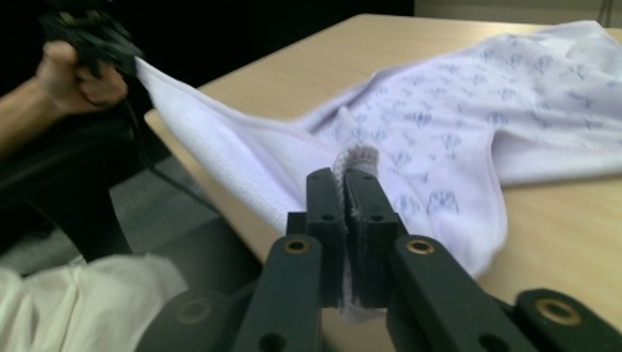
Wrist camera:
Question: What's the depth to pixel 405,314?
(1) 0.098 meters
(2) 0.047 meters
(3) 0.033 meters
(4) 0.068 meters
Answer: 4

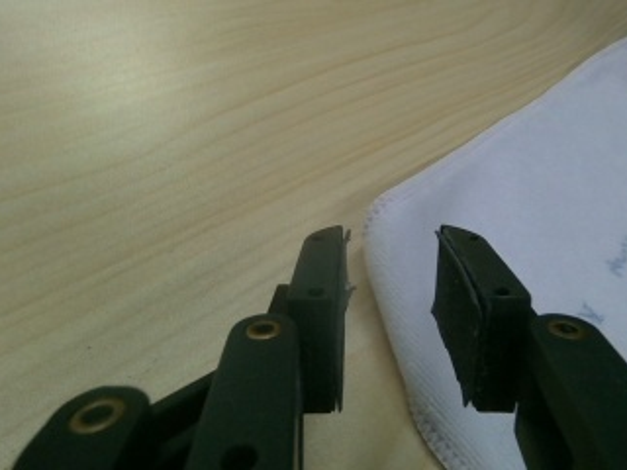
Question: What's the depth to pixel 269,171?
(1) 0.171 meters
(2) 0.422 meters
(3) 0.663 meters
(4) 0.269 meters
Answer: 1

